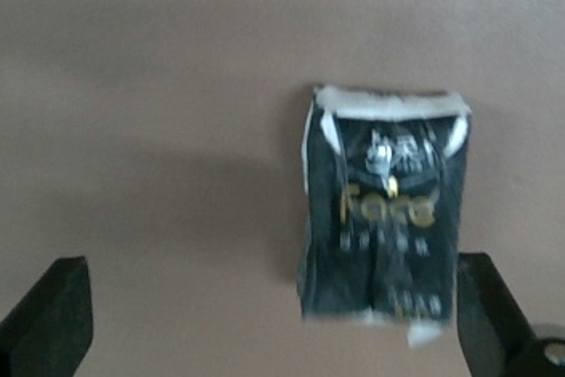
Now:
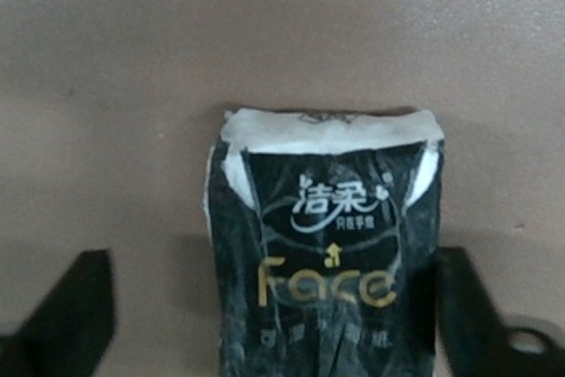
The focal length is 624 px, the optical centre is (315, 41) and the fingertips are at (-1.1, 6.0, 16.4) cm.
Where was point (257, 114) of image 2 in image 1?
[338, 90]
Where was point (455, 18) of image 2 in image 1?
[480, 29]
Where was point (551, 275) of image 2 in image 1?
[539, 219]
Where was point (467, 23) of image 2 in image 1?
[488, 33]
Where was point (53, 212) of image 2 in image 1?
[179, 156]
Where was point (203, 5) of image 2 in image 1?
[298, 11]
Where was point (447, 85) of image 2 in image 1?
[471, 77]
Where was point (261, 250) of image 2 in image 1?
[344, 182]
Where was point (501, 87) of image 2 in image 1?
[510, 80]
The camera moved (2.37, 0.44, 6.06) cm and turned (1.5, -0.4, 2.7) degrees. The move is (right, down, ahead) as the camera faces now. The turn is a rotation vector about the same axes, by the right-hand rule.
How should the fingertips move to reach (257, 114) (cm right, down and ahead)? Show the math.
Match in image 1: (338, 90)
Lens distortion: small
Without the rotation = (338, 90) rotated by (-1.5, 0.4, -2.7) degrees = (345, 105)
Shift in x = 345 - 257 = 88 px
Pixels from centre = 345 - 315 = 30 px
Depth = (focal length * move right - pixels from centre * move ahead) / shift = (624 * 2.37 - 30 * 6.06) / 88 = (1478.88 - 181.8) / 88 = 1297.08 / 88 = 14.7 cm
Right of the camera = (x - centre x) * depth / focal length = (257 - 315) * 14.7 / 624 = -1.4 cm
Down from the camera = (y - centre y) * depth / focal length = (114 - 41) * 14.7 / 624 = 1.7 cm
Offset = (right, down, depth) - fingertips = (-1.4, 1.7, 14.7) - (-1.1, 6.0, 16.4) = (-0.3, -4.3, -1.7) cm
Between the fingers? no
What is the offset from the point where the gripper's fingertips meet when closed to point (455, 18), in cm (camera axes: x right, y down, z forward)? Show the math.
Match in image 1: (480, 29)
Lens distortion: small
Without the rotation = (480, 29) rotated by (-1.5, 0.4, -2.7) degrees = (484, 37)
Shift in x = 484 - 455 = 29 px
Pixels from centre = 484 - 315 = 169 px
Depth = (focal length * move right - pixels from centre * move ahead) / shift = (624 * 2.37 - 169 * 6.06) / 29 = (1478.88 - 1024.14) / 29 = 454.74 / 29 = 15.7 cm
Right of the camera = (x - centre x) * depth / focal length = (455 - 315) * 15.7 / 624 = 3.5 cm
Down from the camera = (y - centre y) * depth / focal length = (18 - 41) * 15.7 / 624 = -0.6 cm
Offset = (right, down, depth) - fingertips = (3.5, -0.6, 15.7) - (-1.1, 6.0, 16.4) = (4.6, -6.6, -0.7) cm
Between the fingers? no
